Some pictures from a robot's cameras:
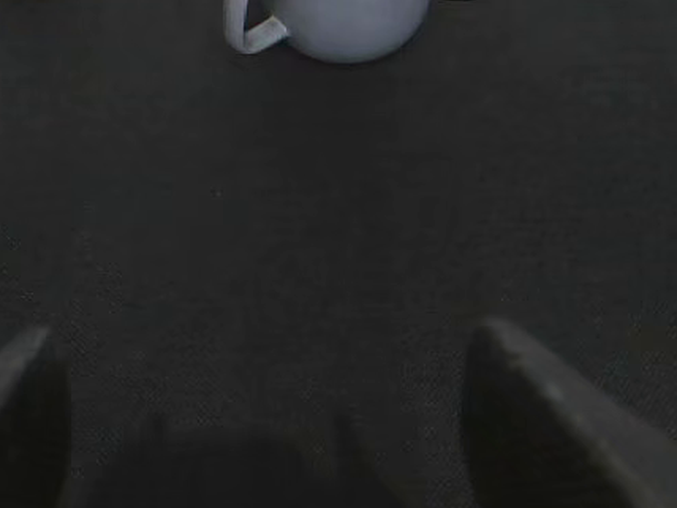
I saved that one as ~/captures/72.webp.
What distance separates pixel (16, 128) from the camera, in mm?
336 mm

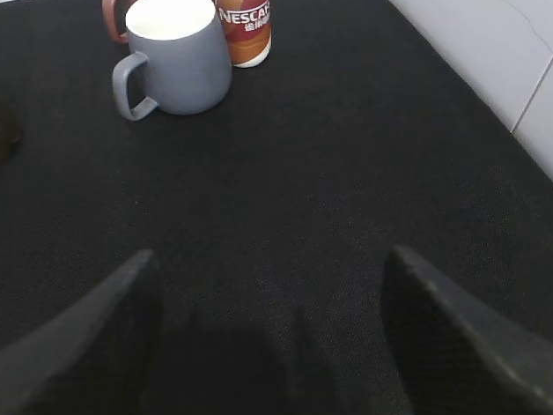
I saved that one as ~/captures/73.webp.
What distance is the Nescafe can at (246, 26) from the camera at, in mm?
365 mm

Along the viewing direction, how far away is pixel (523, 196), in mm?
306 mm

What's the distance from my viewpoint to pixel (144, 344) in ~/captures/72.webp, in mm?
282 mm

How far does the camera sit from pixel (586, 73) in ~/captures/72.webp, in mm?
366 mm

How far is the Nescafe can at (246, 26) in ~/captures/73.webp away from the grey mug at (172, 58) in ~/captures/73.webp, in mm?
79 mm

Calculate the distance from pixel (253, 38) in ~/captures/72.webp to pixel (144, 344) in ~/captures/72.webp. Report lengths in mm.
156 mm

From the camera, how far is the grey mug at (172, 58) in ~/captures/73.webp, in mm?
323 mm

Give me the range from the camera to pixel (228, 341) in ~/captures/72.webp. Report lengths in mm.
285 mm

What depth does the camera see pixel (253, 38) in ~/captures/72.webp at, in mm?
357 mm

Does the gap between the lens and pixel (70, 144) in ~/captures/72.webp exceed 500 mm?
No

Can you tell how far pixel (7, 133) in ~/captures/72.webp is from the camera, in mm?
334 mm

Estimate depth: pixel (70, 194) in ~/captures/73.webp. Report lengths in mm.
324 mm

